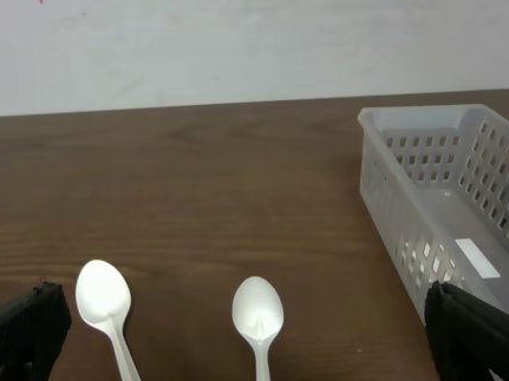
[request] Teleop check — nudging the hand 10 centimeters forward, would it still be short of the white basket @ x=475, y=216?
[reply] Yes
[request] Would you say the white basket @ x=475, y=216 is left or right of the gripper?
[reply] Right!
